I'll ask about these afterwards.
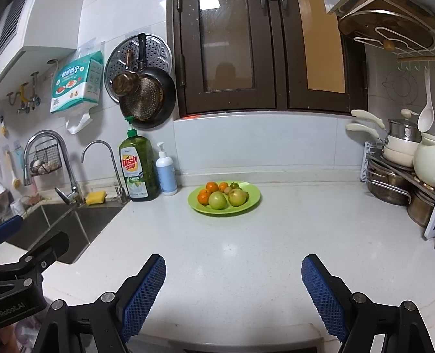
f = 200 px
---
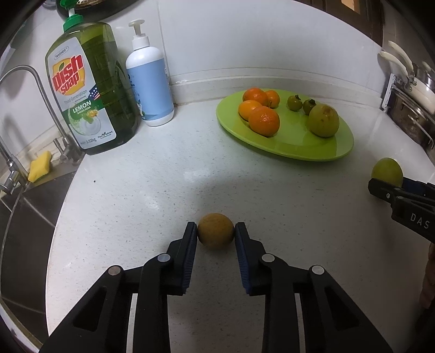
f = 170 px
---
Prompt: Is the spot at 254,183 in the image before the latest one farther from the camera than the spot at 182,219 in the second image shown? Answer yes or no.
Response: yes

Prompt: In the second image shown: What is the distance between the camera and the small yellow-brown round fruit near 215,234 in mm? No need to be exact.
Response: 111 mm

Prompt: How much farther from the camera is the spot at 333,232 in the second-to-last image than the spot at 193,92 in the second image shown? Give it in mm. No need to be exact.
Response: 107 mm

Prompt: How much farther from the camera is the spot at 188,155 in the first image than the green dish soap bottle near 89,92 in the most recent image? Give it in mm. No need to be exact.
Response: 577 mm

